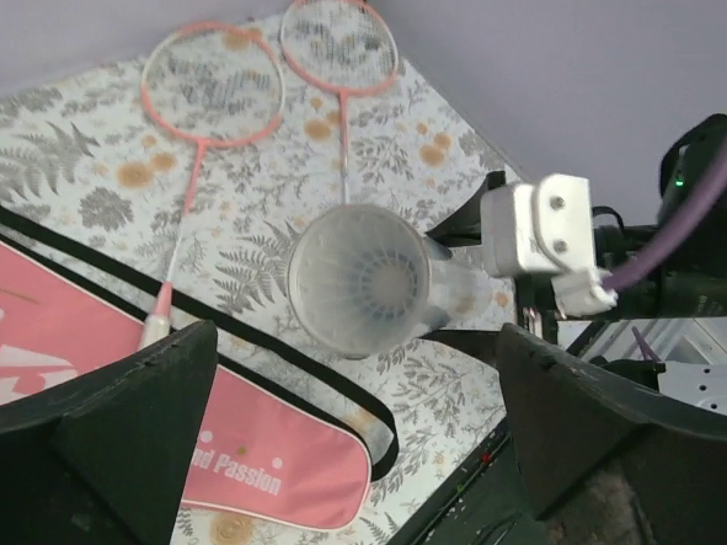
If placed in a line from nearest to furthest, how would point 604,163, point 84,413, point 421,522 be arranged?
1. point 84,413
2. point 421,522
3. point 604,163

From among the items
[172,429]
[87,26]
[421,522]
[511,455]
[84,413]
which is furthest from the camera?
[87,26]

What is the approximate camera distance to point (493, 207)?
22.3cm

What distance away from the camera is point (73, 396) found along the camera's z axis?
0.277ft

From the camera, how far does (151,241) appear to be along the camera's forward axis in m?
0.57

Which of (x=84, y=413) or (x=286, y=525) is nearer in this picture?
(x=84, y=413)

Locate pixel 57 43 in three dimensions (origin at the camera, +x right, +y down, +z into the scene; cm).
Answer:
(-39.1, -29.2, 60.1)

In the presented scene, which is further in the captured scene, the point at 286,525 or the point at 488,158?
the point at 488,158

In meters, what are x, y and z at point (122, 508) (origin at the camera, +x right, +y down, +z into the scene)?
(-0.046, 0.045, 0.090)

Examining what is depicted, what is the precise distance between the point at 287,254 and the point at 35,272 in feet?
0.90

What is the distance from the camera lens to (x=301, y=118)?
712 millimetres

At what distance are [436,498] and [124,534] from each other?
0.50 m

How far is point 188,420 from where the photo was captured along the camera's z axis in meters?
0.12

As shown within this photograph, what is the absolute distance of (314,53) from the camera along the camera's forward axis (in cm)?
77.7

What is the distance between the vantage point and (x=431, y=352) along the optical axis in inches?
23.81

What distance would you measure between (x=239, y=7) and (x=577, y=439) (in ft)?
2.76

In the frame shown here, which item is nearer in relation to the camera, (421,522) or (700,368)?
(700,368)

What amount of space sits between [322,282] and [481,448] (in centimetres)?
43.8

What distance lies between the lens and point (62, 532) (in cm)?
7.3

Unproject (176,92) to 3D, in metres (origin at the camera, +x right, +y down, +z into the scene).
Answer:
(-0.264, -0.254, 0.670)

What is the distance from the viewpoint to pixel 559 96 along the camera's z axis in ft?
2.39

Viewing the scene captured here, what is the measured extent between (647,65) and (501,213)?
1.855 feet

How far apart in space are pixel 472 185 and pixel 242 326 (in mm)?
417
